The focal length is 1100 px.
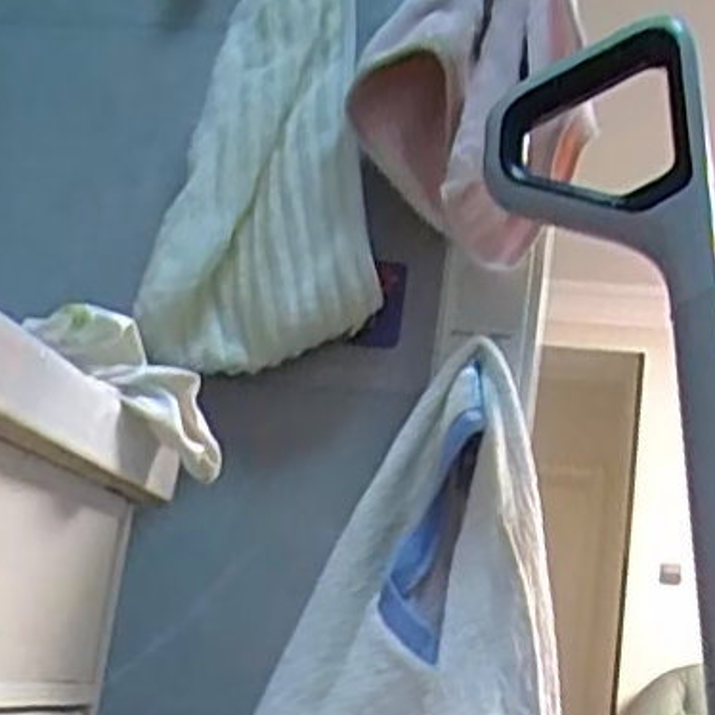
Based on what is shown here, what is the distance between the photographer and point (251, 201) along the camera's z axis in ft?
2.70

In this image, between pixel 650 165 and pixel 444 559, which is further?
pixel 650 165

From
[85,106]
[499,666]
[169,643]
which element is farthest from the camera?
[85,106]

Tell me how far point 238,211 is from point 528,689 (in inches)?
15.69

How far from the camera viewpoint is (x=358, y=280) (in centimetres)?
82.3

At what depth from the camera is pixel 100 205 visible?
99.3 centimetres

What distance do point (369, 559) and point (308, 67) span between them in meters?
0.38

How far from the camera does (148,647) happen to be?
79.6 cm

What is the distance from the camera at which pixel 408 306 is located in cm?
83.0

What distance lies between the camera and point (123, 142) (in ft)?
3.13

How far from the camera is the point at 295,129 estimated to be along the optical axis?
0.82m

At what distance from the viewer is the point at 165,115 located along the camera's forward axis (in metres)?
0.95

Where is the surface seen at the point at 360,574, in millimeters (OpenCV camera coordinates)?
(2, 144, 716)

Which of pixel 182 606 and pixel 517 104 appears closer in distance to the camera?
pixel 517 104

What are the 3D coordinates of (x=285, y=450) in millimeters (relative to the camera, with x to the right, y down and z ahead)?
(-53, 70, 818)

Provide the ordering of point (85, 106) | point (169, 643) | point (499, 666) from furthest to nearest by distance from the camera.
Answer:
point (85, 106) > point (169, 643) > point (499, 666)

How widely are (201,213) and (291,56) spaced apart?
0.14 m

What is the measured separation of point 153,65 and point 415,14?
22.5 centimetres

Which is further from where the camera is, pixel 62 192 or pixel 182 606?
pixel 62 192

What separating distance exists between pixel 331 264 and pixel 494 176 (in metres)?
0.15

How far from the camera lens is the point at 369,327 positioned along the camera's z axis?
82.5 cm

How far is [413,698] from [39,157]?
552 mm

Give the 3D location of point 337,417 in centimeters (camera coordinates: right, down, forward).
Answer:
(-1.5, 4.6, 82.2)
